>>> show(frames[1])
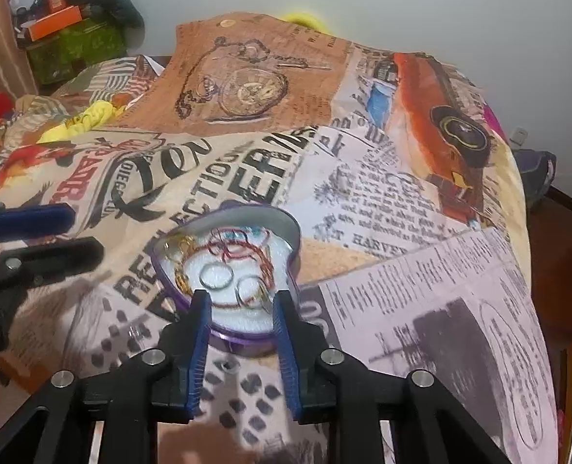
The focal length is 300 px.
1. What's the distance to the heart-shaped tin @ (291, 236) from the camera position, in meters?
0.203 m
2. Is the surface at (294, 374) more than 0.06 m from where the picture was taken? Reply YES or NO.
YES
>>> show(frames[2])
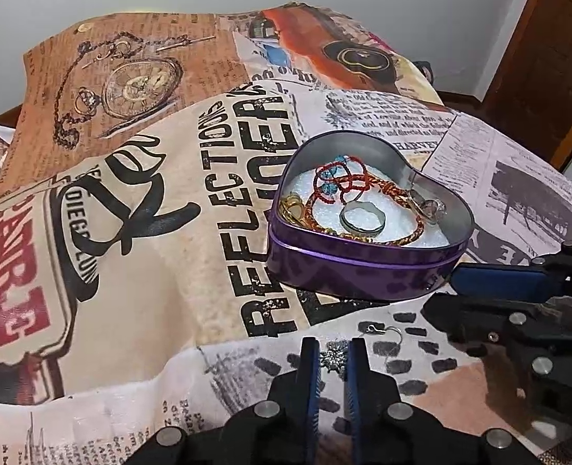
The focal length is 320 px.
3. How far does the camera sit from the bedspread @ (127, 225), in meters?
0.156 m
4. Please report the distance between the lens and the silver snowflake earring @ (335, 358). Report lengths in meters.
0.113 m
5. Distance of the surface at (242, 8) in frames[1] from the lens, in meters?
1.121 m
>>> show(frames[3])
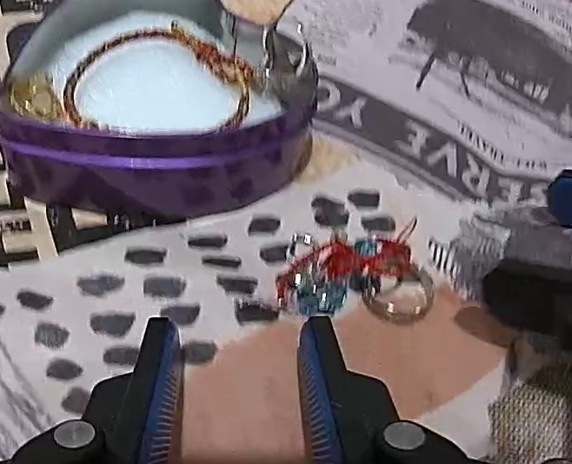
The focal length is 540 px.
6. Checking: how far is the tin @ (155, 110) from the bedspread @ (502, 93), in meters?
0.150 m
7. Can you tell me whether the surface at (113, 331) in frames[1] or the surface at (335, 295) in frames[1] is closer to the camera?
the surface at (113, 331) in frames[1]
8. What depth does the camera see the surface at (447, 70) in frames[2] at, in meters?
1.626 m
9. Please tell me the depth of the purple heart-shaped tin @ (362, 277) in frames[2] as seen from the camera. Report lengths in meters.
0.129 m
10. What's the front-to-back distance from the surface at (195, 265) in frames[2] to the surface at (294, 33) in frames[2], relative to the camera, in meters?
0.459 m
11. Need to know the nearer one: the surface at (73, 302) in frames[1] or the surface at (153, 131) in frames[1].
the surface at (73, 302) in frames[1]
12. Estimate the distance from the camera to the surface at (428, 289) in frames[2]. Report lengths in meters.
0.139 m
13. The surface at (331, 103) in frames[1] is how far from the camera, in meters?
0.439 m
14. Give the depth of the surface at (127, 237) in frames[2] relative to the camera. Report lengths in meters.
0.150 m
